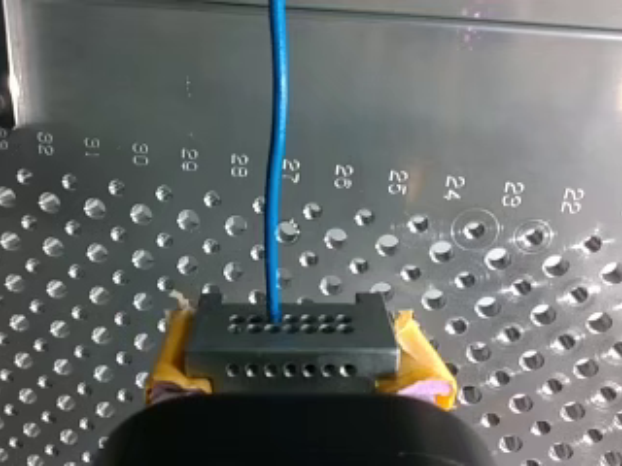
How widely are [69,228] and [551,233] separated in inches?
7.46

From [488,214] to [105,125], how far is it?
5.85 inches

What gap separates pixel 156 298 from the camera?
0.247 metres

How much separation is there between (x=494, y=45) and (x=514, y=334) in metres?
0.108

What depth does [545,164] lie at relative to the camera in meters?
0.208

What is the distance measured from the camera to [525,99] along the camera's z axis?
0.202 m

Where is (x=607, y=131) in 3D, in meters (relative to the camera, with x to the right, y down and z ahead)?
(0.098, -0.034, 0.202)

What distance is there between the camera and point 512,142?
207mm

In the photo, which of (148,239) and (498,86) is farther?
(148,239)

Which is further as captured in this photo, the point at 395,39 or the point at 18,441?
the point at 18,441

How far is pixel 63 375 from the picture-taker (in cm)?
26.8

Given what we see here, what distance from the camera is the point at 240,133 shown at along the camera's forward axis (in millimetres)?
219

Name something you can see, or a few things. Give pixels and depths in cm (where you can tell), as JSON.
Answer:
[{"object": "perforated table", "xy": [107, 107], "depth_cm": 22.3}, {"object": "blue cable", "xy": [275, 191]}]

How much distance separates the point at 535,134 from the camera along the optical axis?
0.206 m

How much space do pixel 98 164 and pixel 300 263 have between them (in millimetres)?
90

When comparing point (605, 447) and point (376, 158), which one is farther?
point (605, 447)

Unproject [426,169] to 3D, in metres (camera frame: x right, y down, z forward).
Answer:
(0.042, -0.023, 0.214)

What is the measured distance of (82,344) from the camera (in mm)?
261
